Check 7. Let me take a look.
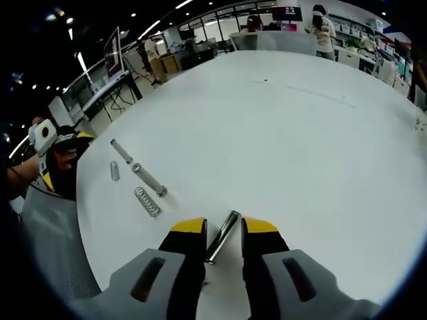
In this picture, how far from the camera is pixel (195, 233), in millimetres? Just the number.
83

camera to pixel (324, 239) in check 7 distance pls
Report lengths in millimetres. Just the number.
91

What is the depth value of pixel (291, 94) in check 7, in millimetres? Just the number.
267

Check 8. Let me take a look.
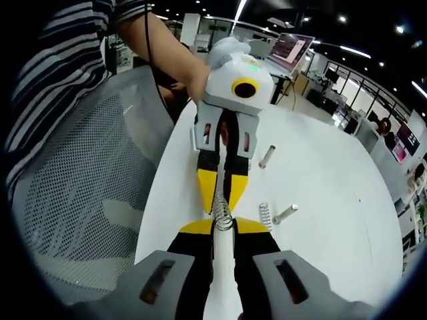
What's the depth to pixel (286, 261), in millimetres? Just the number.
47

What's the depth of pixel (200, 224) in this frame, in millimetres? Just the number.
95

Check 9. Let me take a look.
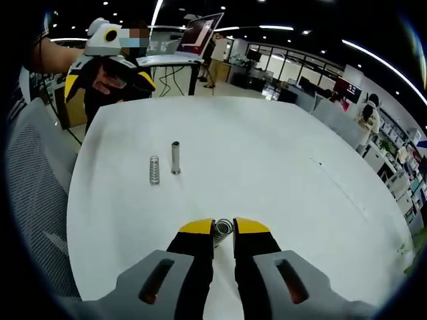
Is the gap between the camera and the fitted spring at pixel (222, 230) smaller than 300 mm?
Yes

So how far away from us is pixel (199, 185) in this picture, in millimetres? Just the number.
215

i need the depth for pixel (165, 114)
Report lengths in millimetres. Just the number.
376

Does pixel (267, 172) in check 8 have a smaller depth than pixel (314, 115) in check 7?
No

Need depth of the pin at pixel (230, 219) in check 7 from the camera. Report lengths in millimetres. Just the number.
129

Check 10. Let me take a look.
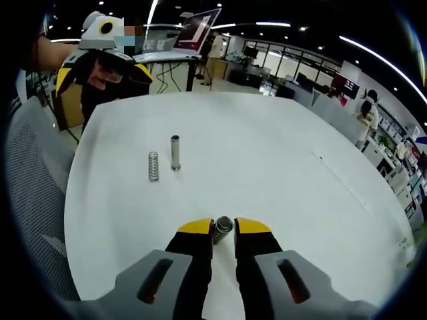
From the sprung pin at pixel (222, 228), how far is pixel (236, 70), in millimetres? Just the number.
5265

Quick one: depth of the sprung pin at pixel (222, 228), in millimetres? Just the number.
114

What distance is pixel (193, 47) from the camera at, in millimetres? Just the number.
457

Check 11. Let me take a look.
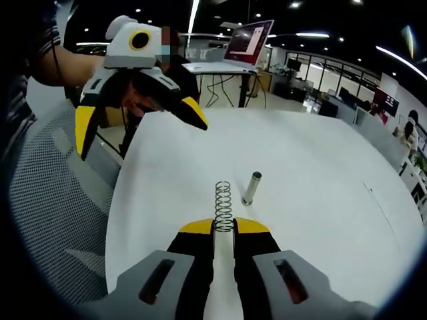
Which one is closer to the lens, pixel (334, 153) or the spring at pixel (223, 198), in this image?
spring at pixel (223, 198)

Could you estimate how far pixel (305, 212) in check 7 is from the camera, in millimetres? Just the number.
117

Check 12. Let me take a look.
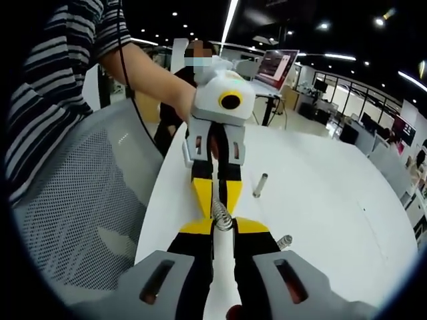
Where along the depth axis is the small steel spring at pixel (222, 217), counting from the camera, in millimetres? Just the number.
122

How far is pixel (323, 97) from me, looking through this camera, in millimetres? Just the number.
3898

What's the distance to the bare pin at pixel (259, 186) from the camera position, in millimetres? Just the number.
262

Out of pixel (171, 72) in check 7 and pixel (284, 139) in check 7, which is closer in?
pixel (284, 139) in check 7

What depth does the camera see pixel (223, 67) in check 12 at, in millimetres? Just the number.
152

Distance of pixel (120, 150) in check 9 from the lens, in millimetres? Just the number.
234

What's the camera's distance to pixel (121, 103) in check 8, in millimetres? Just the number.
190

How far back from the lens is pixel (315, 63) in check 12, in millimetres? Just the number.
3851

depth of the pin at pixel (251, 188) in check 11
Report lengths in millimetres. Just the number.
179

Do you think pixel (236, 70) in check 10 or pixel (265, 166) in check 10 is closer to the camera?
pixel (265, 166) in check 10

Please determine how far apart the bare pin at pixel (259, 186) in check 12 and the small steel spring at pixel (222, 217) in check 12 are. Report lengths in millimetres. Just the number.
159

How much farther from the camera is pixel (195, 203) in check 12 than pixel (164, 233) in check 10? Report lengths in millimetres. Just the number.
113

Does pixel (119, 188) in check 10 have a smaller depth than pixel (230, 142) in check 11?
Yes

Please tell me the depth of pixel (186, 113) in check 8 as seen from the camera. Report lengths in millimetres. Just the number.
400

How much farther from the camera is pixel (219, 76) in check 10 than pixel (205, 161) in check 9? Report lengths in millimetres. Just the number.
4175

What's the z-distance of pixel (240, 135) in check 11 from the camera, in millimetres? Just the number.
353

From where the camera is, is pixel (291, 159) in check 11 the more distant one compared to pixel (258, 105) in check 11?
No

